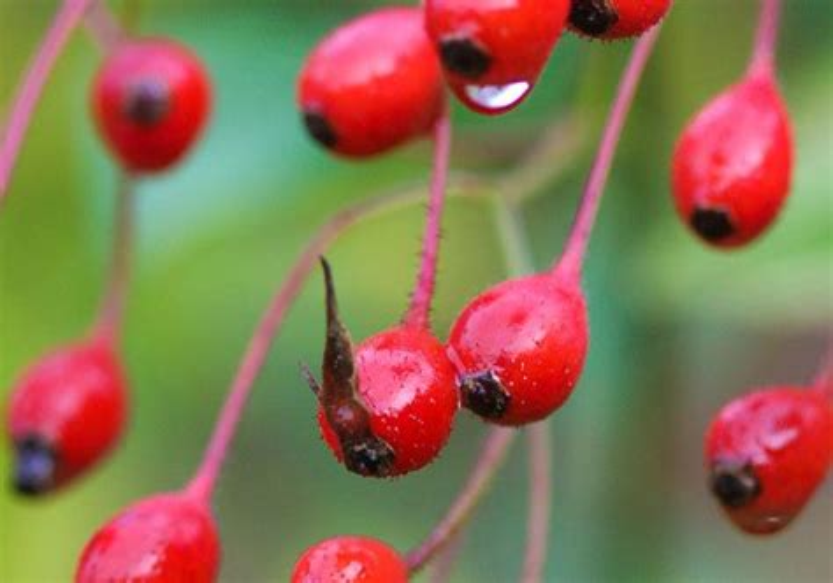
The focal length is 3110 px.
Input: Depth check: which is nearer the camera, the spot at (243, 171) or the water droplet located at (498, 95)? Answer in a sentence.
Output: Pretty sure it's the water droplet located at (498, 95).
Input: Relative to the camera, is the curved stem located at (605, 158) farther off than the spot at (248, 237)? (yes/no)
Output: No.
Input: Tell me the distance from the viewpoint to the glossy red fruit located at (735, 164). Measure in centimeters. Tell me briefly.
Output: Around 20.5 centimeters.
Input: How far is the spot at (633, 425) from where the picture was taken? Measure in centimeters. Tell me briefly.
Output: 25.6 centimeters.
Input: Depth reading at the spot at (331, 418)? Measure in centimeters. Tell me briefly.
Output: Maybe 17.6 centimeters.
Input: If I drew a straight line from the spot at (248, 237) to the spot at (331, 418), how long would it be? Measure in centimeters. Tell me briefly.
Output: Somewhere around 10.9 centimeters.
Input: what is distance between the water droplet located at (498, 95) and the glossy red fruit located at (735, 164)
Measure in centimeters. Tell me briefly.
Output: 3.1 centimeters or so.
